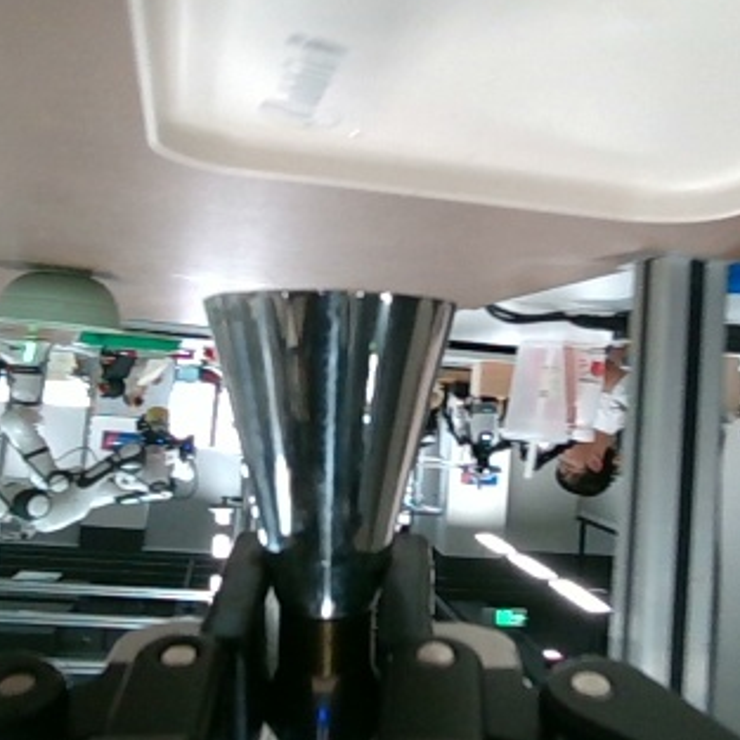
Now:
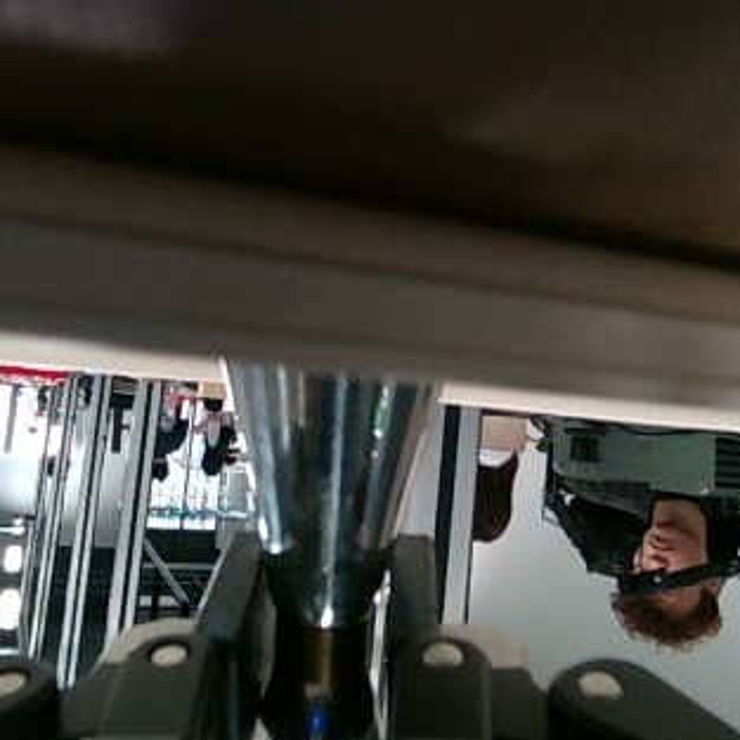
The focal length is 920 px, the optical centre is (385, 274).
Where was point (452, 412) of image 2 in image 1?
[697, 275]
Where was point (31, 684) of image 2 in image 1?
on the gripper
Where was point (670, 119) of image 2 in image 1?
out of view
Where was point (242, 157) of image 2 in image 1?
out of view
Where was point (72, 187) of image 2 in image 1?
out of view
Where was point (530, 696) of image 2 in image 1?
on the gripper
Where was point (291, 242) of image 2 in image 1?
out of view
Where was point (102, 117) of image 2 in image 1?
out of view
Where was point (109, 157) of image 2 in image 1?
out of view
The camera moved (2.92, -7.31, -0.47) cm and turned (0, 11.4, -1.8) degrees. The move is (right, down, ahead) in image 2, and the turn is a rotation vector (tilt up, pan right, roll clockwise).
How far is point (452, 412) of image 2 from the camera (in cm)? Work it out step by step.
Match in image 1: (697, 275)
Lens distortion: small
Without the rotation = (697, 275) rotated by (0, -11.4, 1.8) degrees = (503, 282)
Shift in y = 282 - 412 = -130 px
Pixels from centre = 282 - 274 = 8 px
Depth = (focal length * move down - pixels from centre * move ahead) / shift = (920 * (-7.31) - 8 * (-0.47)) / (-130) = (-6725.2 - (-3.76)) / (-130) = -6721.44 / (-130) = 51.7 cm
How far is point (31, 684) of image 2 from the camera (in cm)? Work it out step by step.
Match in image 1: it moves with the camera, so can't triangulate
Depth by eye ~ 11.0 cm
